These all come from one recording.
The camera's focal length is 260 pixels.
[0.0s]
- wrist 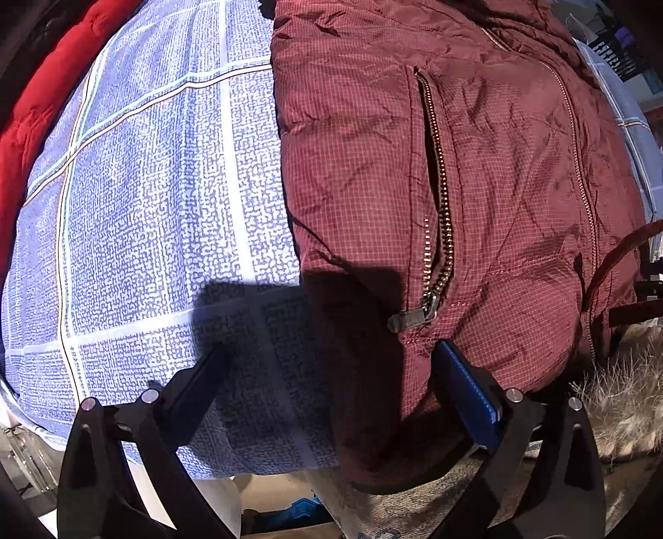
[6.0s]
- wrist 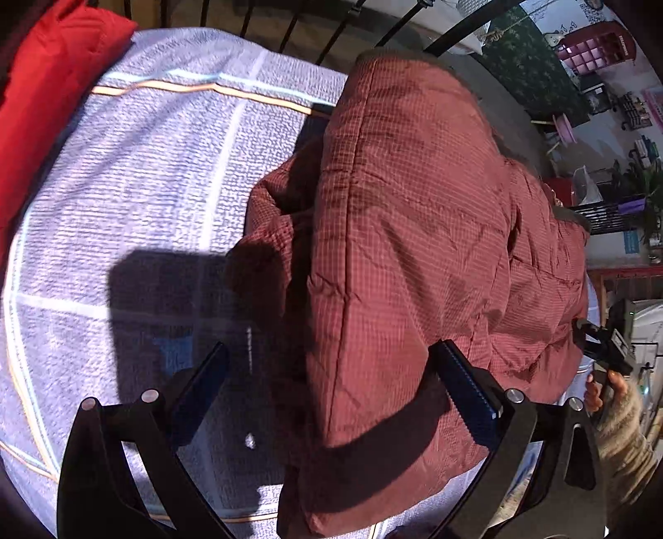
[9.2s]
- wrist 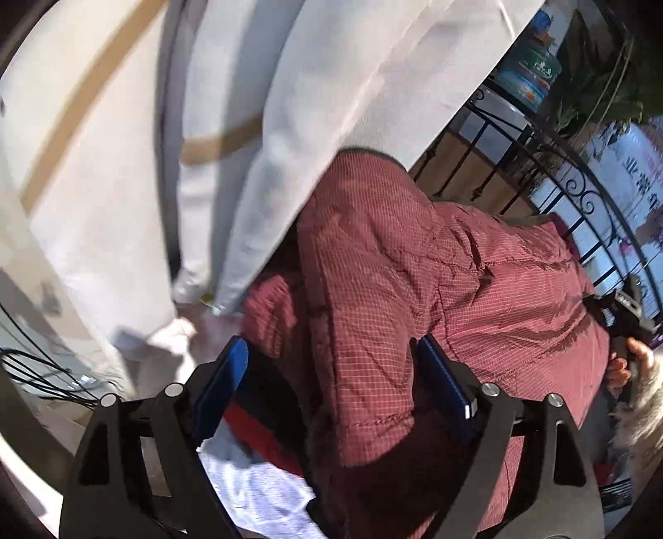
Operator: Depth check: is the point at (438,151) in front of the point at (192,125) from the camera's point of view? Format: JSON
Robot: {"value": false}
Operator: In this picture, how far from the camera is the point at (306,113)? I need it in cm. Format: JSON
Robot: {"value_cm": 8.2}
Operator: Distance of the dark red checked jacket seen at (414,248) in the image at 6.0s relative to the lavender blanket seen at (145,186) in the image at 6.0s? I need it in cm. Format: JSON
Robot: {"value_cm": 13.8}
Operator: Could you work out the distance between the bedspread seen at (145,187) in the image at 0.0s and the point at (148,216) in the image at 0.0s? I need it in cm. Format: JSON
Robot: {"value_cm": 2.1}
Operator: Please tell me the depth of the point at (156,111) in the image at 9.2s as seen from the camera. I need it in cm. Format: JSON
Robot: {"value_cm": 9.2}
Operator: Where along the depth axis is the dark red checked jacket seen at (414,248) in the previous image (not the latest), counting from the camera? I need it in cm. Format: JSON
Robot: {"value_cm": 8.6}
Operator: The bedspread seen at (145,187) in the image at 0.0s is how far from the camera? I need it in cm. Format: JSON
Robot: {"value_cm": 12.4}
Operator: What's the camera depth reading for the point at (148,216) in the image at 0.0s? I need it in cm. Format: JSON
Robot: {"value_cm": 12.3}
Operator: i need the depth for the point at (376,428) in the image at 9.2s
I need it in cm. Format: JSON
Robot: {"value_cm": 7.4}
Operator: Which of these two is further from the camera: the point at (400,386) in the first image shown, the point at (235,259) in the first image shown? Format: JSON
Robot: {"value": "point at (235,259) in the first image shown"}
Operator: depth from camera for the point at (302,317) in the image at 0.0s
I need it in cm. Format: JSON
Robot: {"value_cm": 12.9}
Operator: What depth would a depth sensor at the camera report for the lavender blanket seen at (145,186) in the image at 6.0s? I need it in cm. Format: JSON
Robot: {"value_cm": 10.8}
